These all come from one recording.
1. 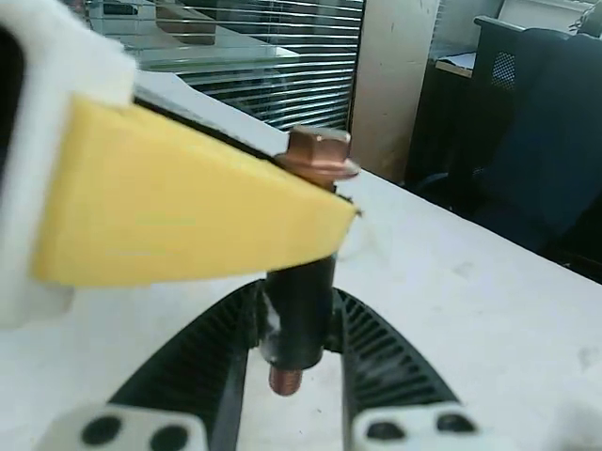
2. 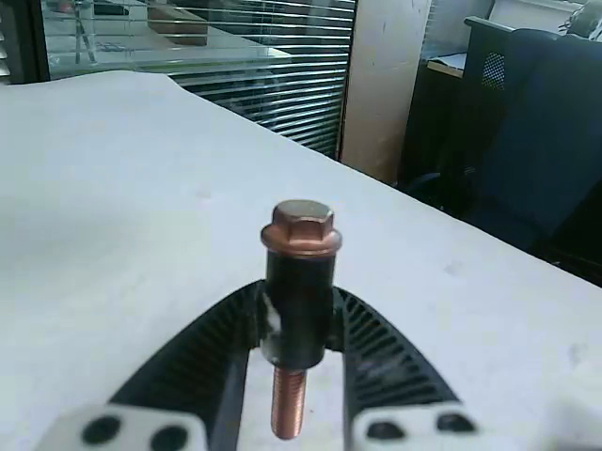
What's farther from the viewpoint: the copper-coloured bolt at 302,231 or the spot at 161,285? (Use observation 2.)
The spot at 161,285.
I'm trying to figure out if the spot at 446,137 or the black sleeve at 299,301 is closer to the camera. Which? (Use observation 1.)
The black sleeve at 299,301.
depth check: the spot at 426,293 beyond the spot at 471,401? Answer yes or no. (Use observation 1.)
Yes.
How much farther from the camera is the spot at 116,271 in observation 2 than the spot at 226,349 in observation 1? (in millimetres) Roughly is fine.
209 mm.
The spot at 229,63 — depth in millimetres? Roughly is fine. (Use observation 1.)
956 mm.
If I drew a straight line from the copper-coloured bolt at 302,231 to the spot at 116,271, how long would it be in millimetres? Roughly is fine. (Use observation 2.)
241 mm.
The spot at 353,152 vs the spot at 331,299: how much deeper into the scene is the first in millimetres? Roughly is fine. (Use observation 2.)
1279 mm.
